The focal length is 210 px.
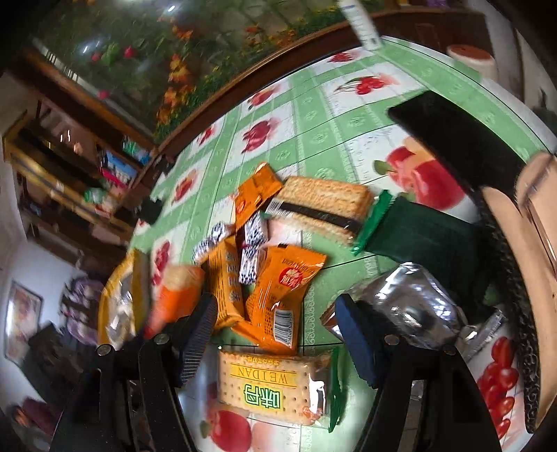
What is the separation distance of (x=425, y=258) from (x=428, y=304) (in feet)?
0.120

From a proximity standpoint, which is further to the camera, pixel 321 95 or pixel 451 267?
pixel 321 95

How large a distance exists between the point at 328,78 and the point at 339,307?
0.398 metres

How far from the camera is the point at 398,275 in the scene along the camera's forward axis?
10.5 centimetres

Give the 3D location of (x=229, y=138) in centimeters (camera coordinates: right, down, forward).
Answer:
(-9.6, -21.6, 41.0)

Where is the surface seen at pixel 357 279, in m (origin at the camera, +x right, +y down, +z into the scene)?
(0.059, 0.028, 0.144)

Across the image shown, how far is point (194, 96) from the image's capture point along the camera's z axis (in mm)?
1024

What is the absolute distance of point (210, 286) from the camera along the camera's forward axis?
0.199 m

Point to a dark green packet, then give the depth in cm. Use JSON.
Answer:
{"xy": [418, 232], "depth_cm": 12.0}

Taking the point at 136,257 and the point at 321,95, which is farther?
the point at 136,257

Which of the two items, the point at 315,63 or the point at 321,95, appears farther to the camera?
the point at 315,63

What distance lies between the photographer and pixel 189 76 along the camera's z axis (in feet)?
2.965

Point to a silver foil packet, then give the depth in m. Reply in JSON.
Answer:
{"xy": [407, 306], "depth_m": 0.095}

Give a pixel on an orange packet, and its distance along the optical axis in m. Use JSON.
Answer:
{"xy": [281, 296], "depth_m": 0.151}

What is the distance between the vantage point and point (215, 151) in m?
0.423

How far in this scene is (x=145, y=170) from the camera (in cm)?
131.4

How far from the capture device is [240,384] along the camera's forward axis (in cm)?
13.1

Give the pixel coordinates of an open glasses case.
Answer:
(515, 243)

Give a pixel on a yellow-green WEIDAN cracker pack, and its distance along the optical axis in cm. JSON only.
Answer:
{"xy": [267, 389], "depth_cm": 11.9}

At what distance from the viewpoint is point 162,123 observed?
3.820 ft

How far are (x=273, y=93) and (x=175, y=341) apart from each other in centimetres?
49.9

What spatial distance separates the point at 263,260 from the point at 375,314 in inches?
4.28
